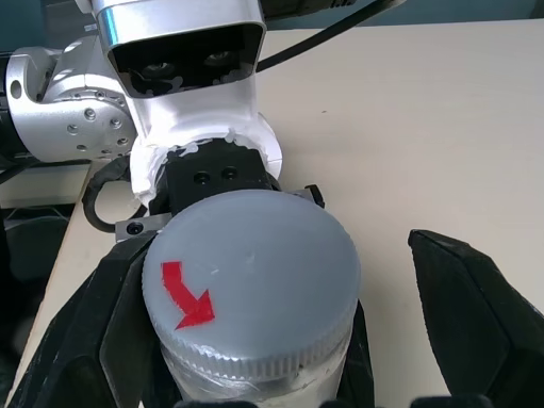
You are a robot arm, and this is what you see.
the grey ribbed cap grasp width (m): 0.049
the grey ribbed cap range from camera (m): 0.093
